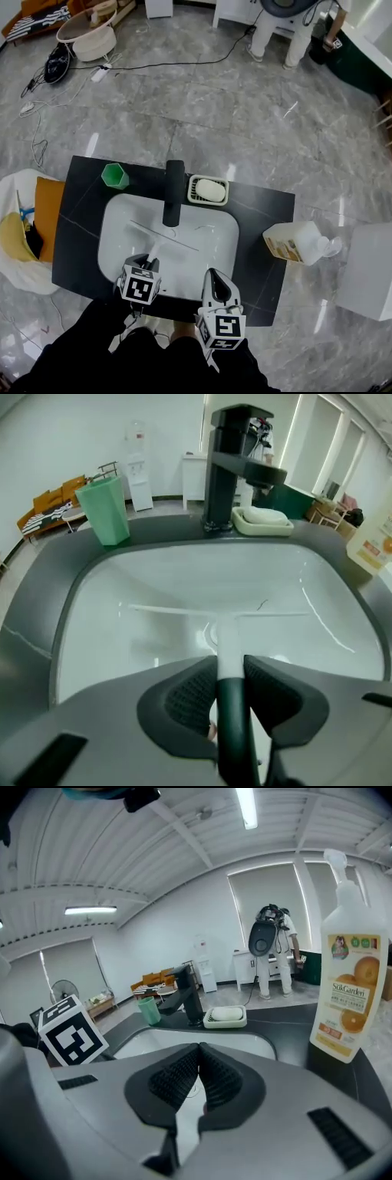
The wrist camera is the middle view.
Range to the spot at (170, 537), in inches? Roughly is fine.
9 inches
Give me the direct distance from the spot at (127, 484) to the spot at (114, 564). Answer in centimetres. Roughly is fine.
296 centimetres
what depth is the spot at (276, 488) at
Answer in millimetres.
1689 millimetres
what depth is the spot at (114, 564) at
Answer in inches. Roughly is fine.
9 inches
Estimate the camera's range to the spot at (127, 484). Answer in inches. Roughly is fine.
85 inches
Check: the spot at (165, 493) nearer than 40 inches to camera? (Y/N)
N
